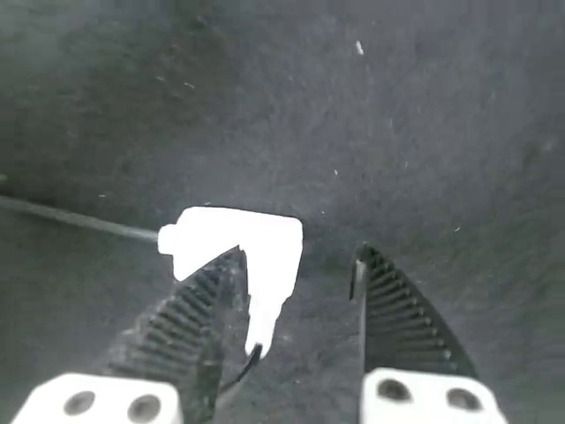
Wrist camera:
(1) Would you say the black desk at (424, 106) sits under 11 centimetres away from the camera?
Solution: nope
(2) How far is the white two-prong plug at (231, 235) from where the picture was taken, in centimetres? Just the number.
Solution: 17.0
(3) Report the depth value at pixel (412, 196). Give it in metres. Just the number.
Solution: 0.171
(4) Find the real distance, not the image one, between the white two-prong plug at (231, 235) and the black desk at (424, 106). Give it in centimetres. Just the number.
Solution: 9.3
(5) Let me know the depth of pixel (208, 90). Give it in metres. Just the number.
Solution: 0.154
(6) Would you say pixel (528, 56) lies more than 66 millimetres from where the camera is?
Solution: yep
